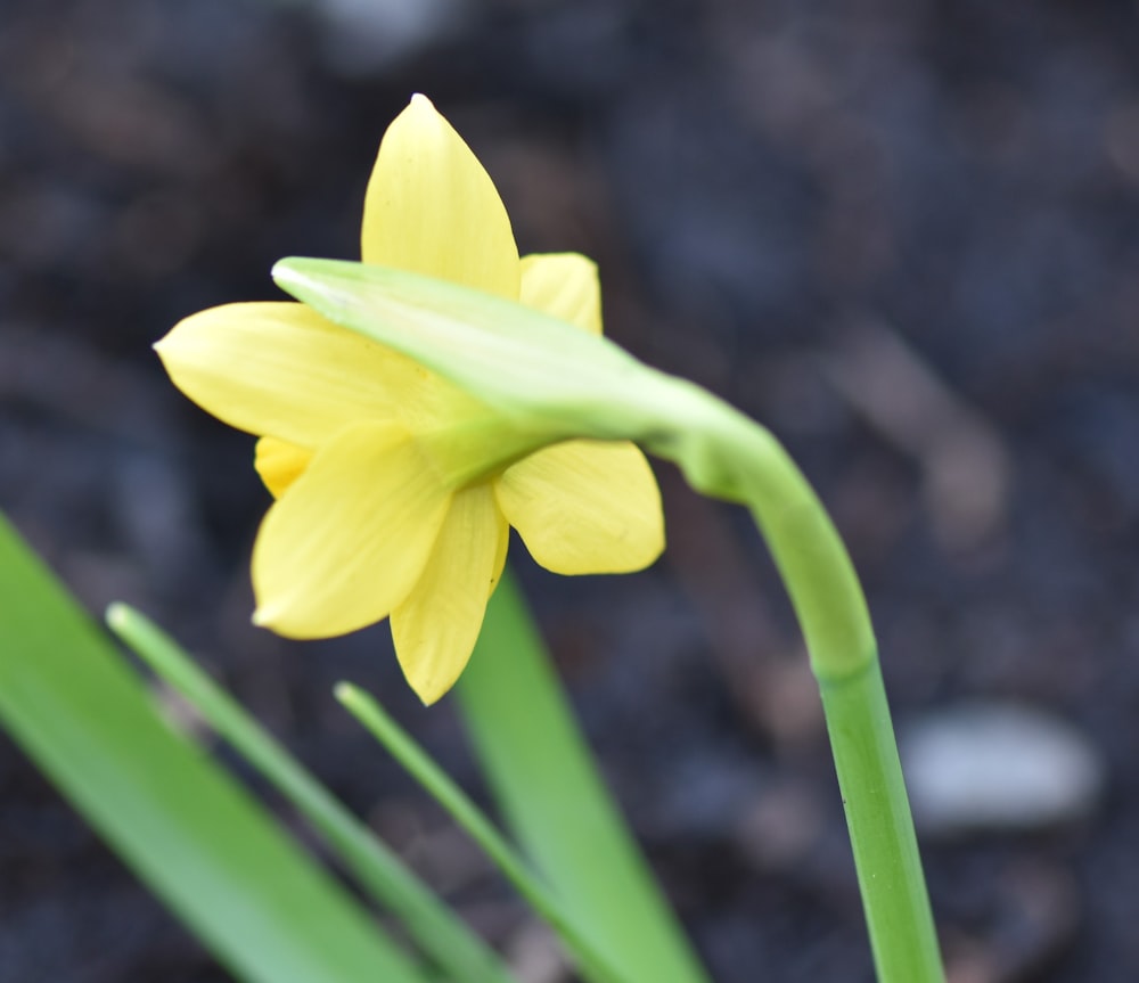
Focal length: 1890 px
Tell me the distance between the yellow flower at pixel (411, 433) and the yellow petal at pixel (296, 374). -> Around 1.2 centimetres
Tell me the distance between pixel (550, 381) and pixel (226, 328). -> Around 3.3 centimetres
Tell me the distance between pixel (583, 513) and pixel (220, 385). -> Around 3.7 centimetres
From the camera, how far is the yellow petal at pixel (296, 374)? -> Around 17.0 centimetres
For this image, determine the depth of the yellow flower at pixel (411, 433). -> Around 17.4 centimetres
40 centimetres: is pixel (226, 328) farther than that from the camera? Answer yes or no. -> No
